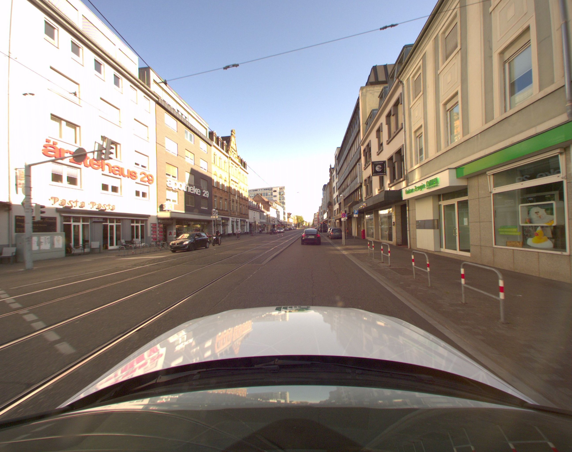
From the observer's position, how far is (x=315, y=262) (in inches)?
381

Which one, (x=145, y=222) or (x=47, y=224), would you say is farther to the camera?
(x=145, y=222)

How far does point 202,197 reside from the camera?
109 ft

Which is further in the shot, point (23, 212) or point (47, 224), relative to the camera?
point (47, 224)

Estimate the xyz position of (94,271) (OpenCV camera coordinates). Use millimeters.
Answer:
(-8089, 1900, 8868)

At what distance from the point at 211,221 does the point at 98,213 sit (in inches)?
714

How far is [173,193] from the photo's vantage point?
26.6 meters

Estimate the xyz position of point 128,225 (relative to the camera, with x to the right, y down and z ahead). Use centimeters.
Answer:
(-1494, 11, 1978)

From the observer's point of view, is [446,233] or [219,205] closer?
[446,233]

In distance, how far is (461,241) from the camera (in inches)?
428

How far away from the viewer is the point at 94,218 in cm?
1674

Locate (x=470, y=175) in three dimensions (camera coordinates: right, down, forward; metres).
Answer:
(6.78, -1.83, 8.04)

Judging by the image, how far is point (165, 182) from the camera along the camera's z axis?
975 inches

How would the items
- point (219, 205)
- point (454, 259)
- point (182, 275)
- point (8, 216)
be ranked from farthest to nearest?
point (219, 205) → point (8, 216) → point (454, 259) → point (182, 275)

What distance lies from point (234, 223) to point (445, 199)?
4112 cm

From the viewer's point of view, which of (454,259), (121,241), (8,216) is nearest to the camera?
(454,259)

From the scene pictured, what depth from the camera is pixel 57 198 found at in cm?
1439

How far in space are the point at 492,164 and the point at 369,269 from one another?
5.04 meters

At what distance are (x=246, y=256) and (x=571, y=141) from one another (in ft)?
38.8

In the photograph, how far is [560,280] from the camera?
532 centimetres

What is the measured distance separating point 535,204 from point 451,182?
8.29ft

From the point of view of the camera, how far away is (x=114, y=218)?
1831 centimetres

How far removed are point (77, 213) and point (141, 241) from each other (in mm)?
7051
